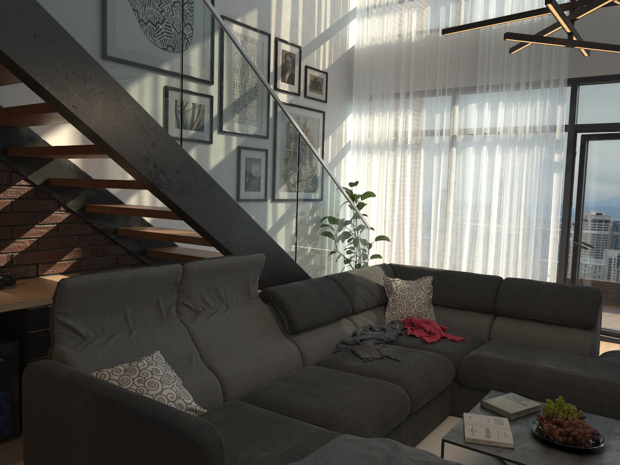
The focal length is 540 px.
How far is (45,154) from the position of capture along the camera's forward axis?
299cm

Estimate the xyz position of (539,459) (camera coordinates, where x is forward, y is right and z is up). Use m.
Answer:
(2.11, 0.90, -0.89)

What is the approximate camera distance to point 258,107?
3.34 meters

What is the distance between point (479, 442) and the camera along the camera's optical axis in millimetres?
2228

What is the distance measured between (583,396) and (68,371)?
99.2 inches

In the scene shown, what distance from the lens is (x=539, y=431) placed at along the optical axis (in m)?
2.33

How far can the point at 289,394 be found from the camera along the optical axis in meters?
2.53

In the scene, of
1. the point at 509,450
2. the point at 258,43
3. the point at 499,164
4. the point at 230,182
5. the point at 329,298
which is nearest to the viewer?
the point at 509,450

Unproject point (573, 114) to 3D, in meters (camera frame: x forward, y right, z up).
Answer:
(5.16, 2.53, 1.14)

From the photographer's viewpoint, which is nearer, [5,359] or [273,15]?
[5,359]

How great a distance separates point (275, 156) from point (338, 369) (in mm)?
1414

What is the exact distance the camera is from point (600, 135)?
17.0 ft

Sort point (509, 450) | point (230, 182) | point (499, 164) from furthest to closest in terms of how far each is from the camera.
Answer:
point (499, 164)
point (230, 182)
point (509, 450)

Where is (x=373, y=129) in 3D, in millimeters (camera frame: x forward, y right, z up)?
(6132, 723, 1172)

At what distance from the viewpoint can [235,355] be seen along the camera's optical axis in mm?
2774

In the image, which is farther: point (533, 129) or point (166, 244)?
point (533, 129)

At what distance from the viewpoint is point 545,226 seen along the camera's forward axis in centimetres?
514

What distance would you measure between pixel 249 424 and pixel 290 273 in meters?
1.55

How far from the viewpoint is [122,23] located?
2.52 m

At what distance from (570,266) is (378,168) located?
2.99m

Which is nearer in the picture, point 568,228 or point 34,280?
point 34,280

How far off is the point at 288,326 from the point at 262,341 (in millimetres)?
225

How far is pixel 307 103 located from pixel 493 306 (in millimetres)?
2970
